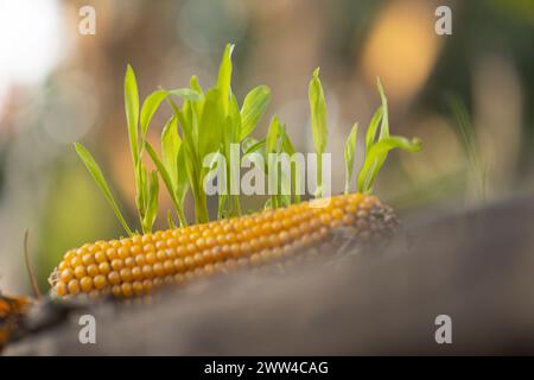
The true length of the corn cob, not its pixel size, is 6 in.
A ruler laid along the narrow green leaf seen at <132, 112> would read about 2 in.
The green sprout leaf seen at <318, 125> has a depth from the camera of 23 in.
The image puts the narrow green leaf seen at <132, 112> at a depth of 23 in.
